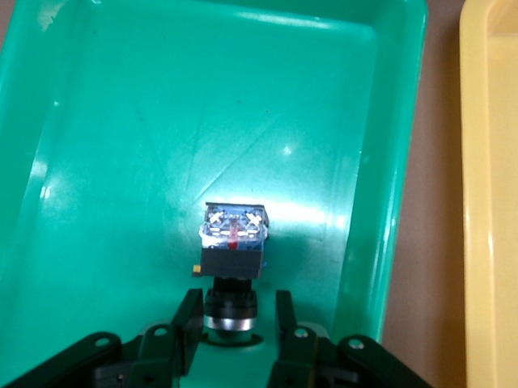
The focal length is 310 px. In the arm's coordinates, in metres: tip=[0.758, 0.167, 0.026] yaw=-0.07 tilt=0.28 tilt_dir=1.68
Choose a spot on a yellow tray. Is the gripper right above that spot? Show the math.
Yellow tray: at (488, 20)
Going straight down, the gripper lands at: (240, 309)
Offset right in the image ≈ 0.149 m
Offset up in the image ≈ 0.163 m
Image right, in the arm's axes = (cos(yaw), sin(yaw)) = (cos(-0.07), sin(-0.07)) = (0.998, -0.070)
Image up, in the arm's axes = (-sin(yaw), cos(yaw)) = (0.070, 0.998)
Move = offset right × image right + offset up × image up = 0.149 × (0.998, -0.070) + 0.163 × (0.070, 0.998) = (0.160, 0.152) m
Target = tip + move = (0.758, 0.167) + (0.160, 0.152) = (0.918, 0.319) m
Length of the move = √(0.160² + 0.152²) = 0.221 m
Lined up (within 0.02 m)? 0.221 ≥ 0.02, so no
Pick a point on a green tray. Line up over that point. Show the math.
Green tray: at (148, 109)
Going straight down, the gripper lands at: (240, 309)
Offset right in the image ≈ -0.064 m
Offset up in the image ≈ 0.124 m
Image right, in the arm's axes = (cos(yaw), sin(yaw)) = (cos(-0.07), sin(-0.07)) = (0.998, -0.070)
Image up, in the arm's axes = (-sin(yaw), cos(yaw)) = (0.070, 0.998)
Move = offset right × image right + offset up × image up = -0.064 × (0.998, -0.070) + 0.124 × (0.070, 0.998) = (-0.055, 0.128) m
Target = tip + move = (0.758, 0.167) + (-0.055, 0.128) = (0.703, 0.295) m
Length of the move = √((-0.055)² + 0.128²) = 0.139 m
Lined up to begin with (within 0.02 m)? 0.139 ≥ 0.02, so no
